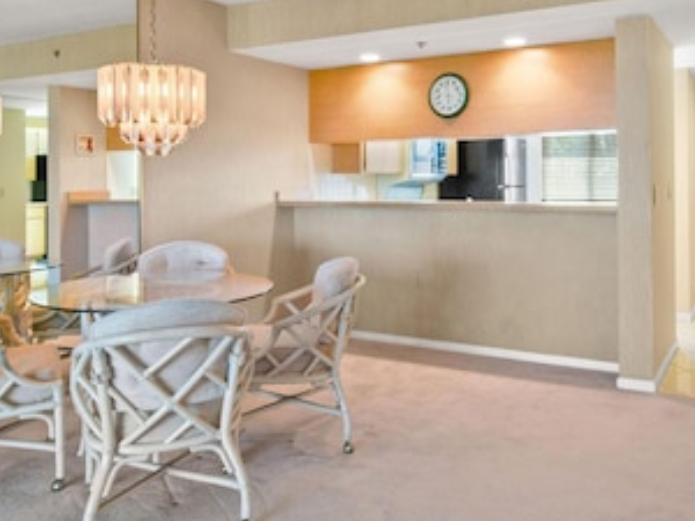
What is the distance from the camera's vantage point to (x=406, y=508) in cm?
259

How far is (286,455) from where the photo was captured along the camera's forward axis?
10.3 ft

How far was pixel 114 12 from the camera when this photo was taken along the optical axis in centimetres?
415

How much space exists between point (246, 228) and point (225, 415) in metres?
2.87

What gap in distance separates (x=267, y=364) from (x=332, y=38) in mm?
2344

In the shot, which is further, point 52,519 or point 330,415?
point 330,415

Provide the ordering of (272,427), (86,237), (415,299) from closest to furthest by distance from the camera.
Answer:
(272,427), (86,237), (415,299)

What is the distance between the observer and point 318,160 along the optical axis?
5804mm

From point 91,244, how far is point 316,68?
7.78 ft

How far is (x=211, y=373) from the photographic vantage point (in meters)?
2.36

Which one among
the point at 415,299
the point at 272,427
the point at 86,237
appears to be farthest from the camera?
the point at 415,299

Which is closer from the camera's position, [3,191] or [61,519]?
[61,519]

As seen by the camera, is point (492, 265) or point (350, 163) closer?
point (492, 265)

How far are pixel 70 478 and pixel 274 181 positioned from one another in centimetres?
290

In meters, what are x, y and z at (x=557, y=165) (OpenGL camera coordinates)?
(1.77, 0.81, -5.63)

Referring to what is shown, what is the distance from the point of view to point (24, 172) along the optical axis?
381 centimetres

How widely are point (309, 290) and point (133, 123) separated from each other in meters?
1.23

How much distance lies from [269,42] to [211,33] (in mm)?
417

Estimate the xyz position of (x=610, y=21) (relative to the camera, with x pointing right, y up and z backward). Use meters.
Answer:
(1.58, 1.43, -3.92)

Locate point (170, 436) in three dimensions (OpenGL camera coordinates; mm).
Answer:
(-590, -586, -2426)

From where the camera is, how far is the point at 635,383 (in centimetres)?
393

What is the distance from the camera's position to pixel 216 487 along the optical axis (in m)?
2.82

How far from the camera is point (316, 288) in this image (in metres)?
3.16
